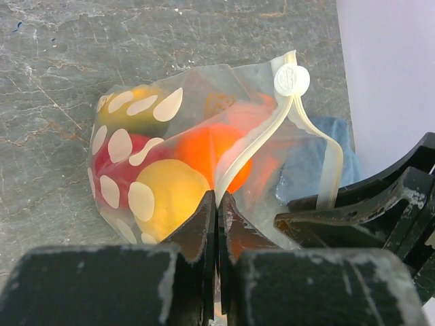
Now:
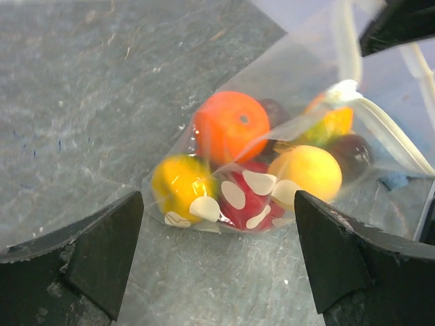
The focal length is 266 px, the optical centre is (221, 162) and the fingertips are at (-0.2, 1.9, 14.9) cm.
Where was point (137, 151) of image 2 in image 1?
[94, 81]
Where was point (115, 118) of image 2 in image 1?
[96, 35]
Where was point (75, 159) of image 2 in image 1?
[24, 51]
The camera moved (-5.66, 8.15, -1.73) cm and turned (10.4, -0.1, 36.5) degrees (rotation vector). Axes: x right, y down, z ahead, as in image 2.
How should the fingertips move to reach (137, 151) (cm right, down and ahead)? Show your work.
In image 1: (94, 81)
Lens distortion: small
Without the rotation = (94, 81) rotated by (-10.4, 0.1, -36.5) degrees = (88, 217)
Disparity in y = 217 - 151 = 66 px
Pixels from centre = 217 - 162 = 55 px
Depth = (focal length · move down - pixels from centre · move ahead) / disparity = (266 · 8.15 - 55 · (-1.73)) / 66 = (2167.9 - (-95.15)) / 66 = 2263.05 / 66 = 34.3 cm
Right of the camera = (x - centre x) · depth / focal length = (137 - 221) · 34.3 / 266 = -10.8 cm
Down from the camera = (y - centre y) · depth / focal length = (151 - 162) · 34.3 / 266 = -1.4 cm
From the fingertips = (right, down, depth) - fingertips = (-10.8, -1.4, 34.3) - (-0.2, 1.9, 14.9) = (-10.6, -3.3, 19.4) cm
Between the fingers? no
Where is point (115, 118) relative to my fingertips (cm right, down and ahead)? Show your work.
In image 1: (96, 35)
Lens distortion: small
Without the rotation = (96, 35) rotated by (-10.4, 0.1, -36.5) degrees = (67, 180)
Disparity in y = 180 - 118 = 62 px
Pixels from centre = 180 - 162 = 18 px
Depth = (focal length · move down - pixels from centre · move ahead) / disparity = (266 · 8.15 - 18 · (-1.73)) / 62 = (2167.9 - (-31.14)) / 62 = 2199.04 / 62 = 35.5 cm
Right of the camera ≈ -14.3 cm
Down from the camera ≈ -5.9 cm
From the fingertips = (right, down, depth) - fingertips = (-14.3, -5.9, 35.5) - (-0.2, 1.9, 14.9) = (-14.1, -7.8, 20.6) cm
Between the fingers? no
